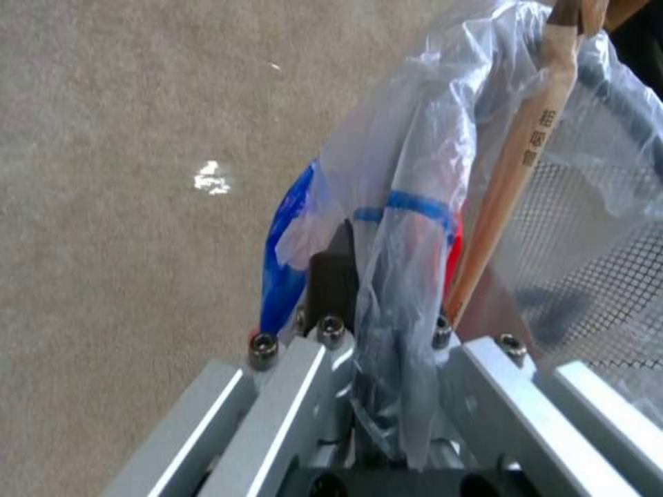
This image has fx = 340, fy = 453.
(1) For this photo, is point [289, 47] or point [377, 315] closer to the camera?
Solution: point [377, 315]
(2) How far away from the viewer does point [378, 376] sit (inches)? Number only.
Solution: 3.8
(3) does point [126, 328] exceed 30 inches in distance from the camera
Solution: no
(4) Tell me how far into the scene point [213, 179] sits, measured from the camera. Use inches. Number only.
Solution: 20.0
(5) Depth order question: does point [104, 137] come after point [304, 218] going away from the camera?
Solution: yes
(6) Now find how far point [377, 315] is from point [104, 137]. Use inches. Number only.
Solution: 19.1
